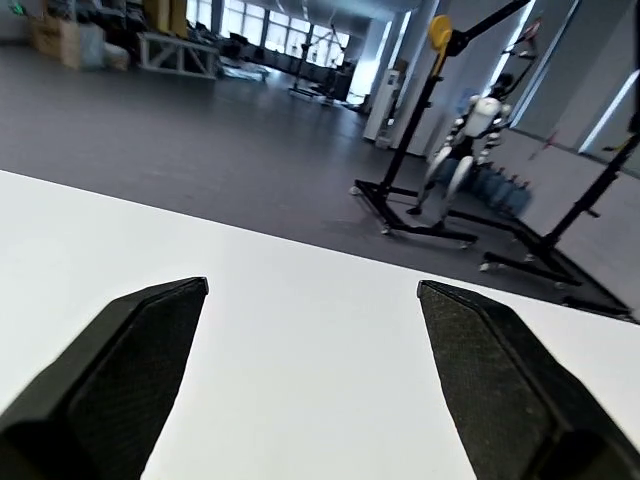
Tell me the distance between the camera and the surface at [15, 265]. No need to be exact. Write numbers in words.
two hundred eighty-seven millimetres

Tell me the distance between the camera and the surface at [365, 268]. No need to be exact. Write numbers in words.
four hundred sixty-five millimetres

Tell me the distance between the camera and the surface at [194, 284]. No need to be exact. Write numbers in words.
ninety-one millimetres

